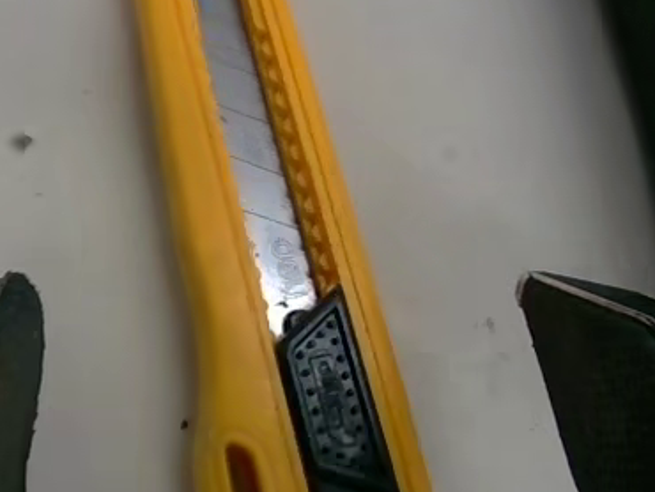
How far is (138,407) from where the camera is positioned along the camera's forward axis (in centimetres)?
10.9

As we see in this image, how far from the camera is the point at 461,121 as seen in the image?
0.141m

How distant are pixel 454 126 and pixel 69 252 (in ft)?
0.252

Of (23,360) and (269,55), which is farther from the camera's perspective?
(269,55)

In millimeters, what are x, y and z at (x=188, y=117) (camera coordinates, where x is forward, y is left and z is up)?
(119, 24, 22)

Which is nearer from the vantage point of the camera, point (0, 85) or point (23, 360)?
point (23, 360)

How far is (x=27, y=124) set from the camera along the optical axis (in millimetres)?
119

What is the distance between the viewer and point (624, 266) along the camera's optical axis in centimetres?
14.0

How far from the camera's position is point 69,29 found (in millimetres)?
125

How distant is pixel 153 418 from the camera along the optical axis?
0.109 meters

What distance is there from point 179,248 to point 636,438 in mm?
72

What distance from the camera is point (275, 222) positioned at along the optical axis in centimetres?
11.9

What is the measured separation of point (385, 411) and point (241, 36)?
7.2cm

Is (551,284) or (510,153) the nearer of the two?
(551,284)

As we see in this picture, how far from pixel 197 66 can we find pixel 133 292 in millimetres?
42

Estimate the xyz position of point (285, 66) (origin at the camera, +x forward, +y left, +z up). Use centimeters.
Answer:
(12.6, 0.8, 3.2)

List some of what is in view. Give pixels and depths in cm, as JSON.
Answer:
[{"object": "yellow utility knife", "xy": [269, 248], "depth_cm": 11.7}]

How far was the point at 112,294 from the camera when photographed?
11.3 centimetres
